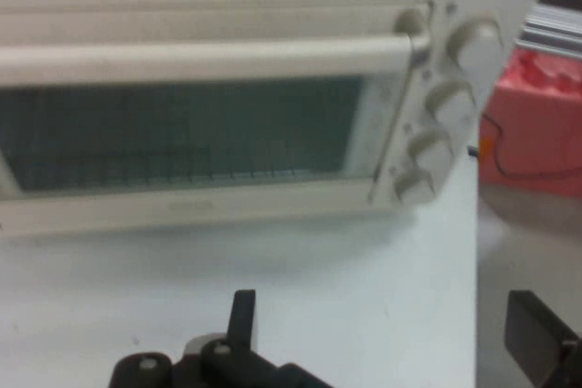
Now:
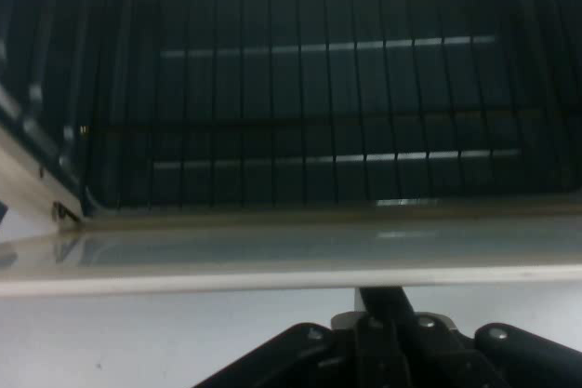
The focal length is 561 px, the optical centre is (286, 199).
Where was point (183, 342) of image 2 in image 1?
[83, 294]
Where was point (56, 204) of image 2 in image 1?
out of view
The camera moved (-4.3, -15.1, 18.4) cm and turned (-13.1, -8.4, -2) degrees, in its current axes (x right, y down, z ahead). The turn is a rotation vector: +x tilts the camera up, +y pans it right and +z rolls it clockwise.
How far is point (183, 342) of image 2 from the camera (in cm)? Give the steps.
Match in image 1: (83, 294)
Lens distortion: small
With the camera's turn undone = (83, 294) rotated by (13.1, 8.4, 2) degrees = (173, 158)
Shift in y = 158 - 342 = -184 px
Pixels from centre = 158 - 199 = -41 px
Depth = (focal length * move down - pixels from centre * move ahead) / shift = (561 * (-15.1) - (-41) * 18.4) / (-184) = (-8471.1 - (-754.4)) / (-184) = -7716.7 / (-184) = 41.9 cm
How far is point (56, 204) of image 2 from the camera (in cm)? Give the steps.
Match in image 1: out of view, so can't triangulate
Depth: about 37.2 cm
